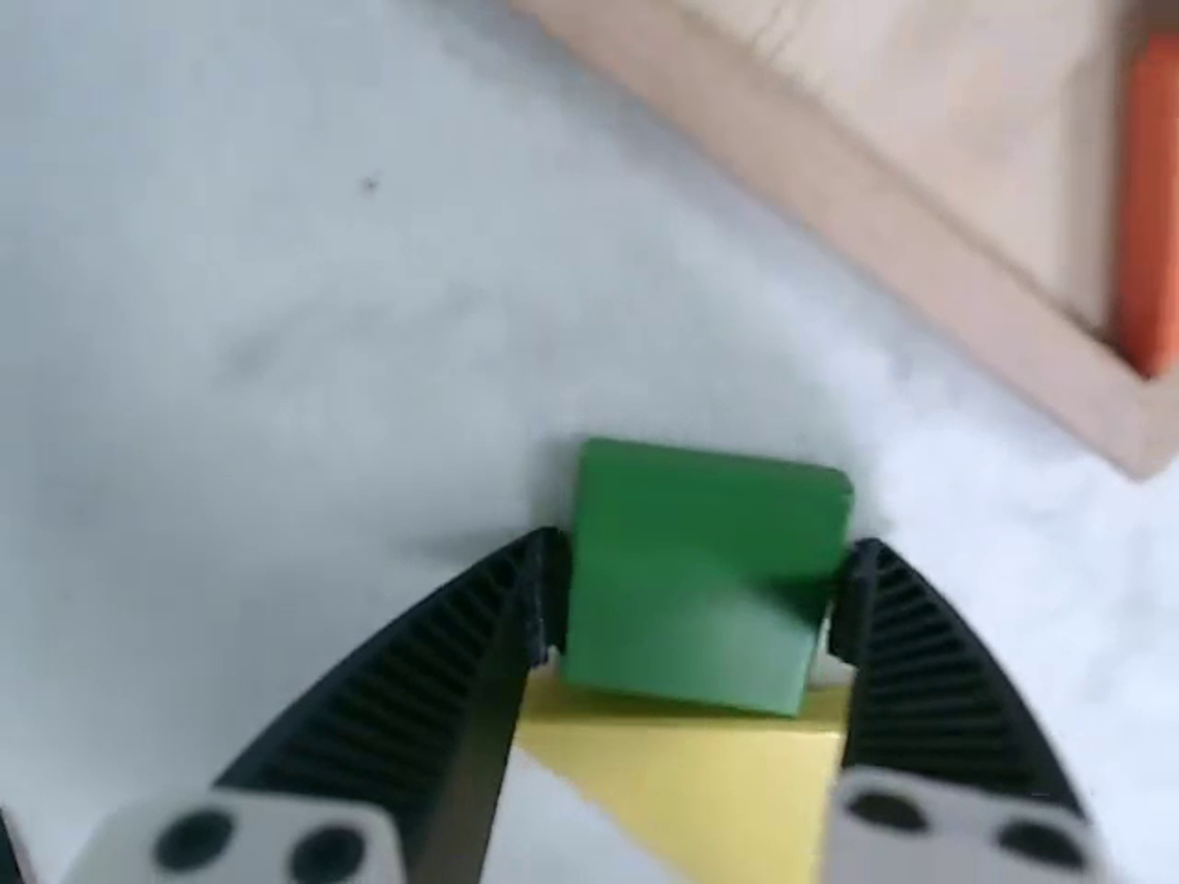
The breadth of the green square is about 0.034 m.
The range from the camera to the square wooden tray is 0.095 m.
